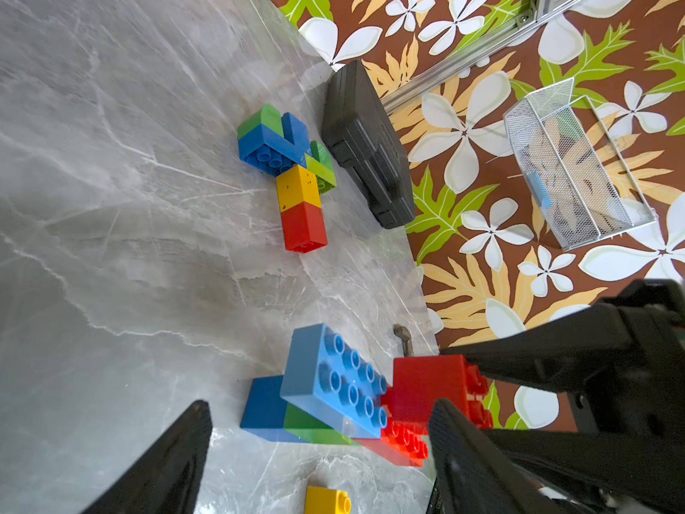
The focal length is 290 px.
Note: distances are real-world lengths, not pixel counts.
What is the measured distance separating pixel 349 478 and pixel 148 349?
0.228m

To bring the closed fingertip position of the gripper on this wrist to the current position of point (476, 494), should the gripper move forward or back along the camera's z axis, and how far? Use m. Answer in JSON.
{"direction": "back", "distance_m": 0.020}

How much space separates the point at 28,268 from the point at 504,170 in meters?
0.777

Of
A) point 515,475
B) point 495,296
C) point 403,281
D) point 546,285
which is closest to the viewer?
point 515,475

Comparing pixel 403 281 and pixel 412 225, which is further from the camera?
pixel 412 225

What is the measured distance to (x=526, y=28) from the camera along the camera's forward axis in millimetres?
649

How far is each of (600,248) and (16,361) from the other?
0.803m

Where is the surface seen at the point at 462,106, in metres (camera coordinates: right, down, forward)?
(0.287, -0.342, 0.724)

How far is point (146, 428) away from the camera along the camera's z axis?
142 mm

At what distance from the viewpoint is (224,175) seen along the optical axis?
23.8 cm

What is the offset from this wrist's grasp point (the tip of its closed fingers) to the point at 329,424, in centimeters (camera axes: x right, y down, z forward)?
(0.0, 3.0, 5.1)

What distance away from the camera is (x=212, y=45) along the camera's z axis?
26.8 cm

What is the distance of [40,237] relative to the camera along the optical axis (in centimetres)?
12.4

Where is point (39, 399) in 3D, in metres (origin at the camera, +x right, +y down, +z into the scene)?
(-0.127, 0.056, 0.111)

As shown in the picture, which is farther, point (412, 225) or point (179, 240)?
point (412, 225)

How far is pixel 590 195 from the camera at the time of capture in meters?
0.608

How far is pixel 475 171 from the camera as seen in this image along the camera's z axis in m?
0.709

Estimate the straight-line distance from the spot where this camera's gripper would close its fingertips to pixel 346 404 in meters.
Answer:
0.043

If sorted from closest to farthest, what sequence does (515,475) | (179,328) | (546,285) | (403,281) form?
1. (515,475)
2. (179,328)
3. (403,281)
4. (546,285)

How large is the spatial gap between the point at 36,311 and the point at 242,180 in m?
0.171

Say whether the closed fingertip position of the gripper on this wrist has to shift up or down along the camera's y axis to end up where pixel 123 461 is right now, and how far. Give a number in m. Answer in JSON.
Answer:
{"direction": "down", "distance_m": 0.042}

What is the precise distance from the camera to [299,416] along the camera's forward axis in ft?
0.555

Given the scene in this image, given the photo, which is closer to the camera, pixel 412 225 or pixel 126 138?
pixel 126 138

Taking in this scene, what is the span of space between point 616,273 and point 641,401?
605 mm

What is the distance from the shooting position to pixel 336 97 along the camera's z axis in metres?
0.459

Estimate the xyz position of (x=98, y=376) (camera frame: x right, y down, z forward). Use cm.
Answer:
(-11.8, 5.4, 13.0)

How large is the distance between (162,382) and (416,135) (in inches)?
30.72
